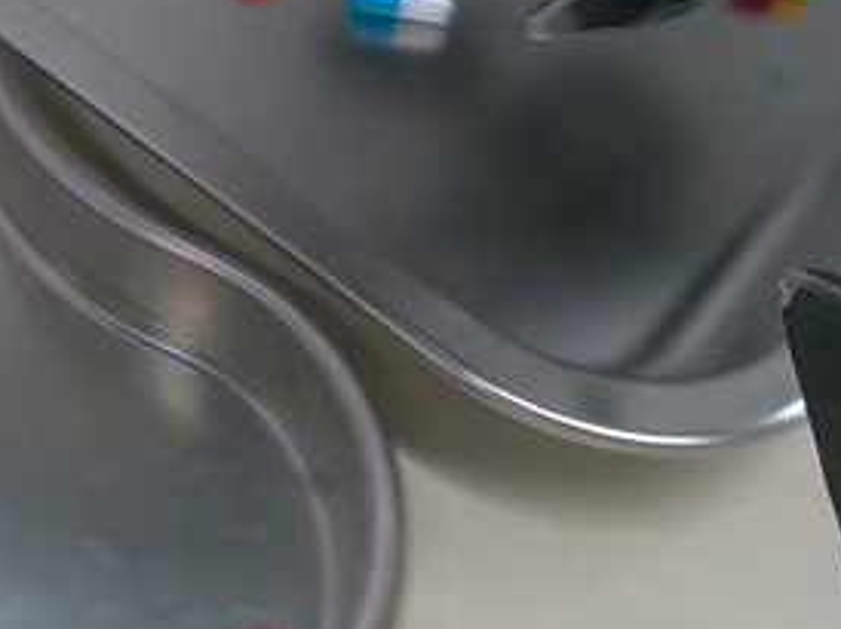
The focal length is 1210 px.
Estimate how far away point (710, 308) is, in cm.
21.3
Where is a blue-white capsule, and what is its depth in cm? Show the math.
Pixel: (397, 10)
Opposite edges: (347, 6), (449, 28)
Span in the image = √((449 - 347)² + (28 - 6)²) = 104 px
Physical span ≈ 2.3 cm
Depth = focal length × physical span / span in the image = 1210 × 2.3 / 104 = 26.8 cm
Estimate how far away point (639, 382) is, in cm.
17.6
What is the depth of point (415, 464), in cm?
18.3
